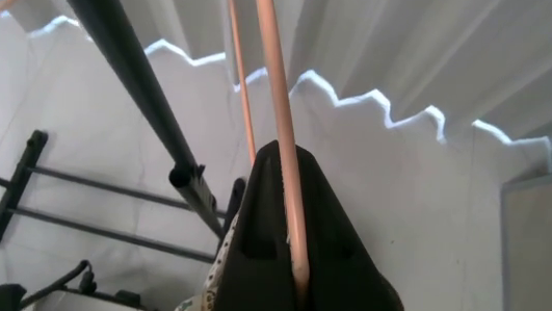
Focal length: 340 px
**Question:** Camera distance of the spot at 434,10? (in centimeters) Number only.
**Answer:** 84

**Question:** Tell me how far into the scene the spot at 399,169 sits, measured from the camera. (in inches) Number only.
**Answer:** 47

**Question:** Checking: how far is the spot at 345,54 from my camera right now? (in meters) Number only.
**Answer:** 1.03

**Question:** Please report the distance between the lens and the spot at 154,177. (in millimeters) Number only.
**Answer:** 1105

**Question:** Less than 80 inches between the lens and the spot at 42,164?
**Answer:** yes

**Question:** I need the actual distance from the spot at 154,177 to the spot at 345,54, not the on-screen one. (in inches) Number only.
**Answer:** 29

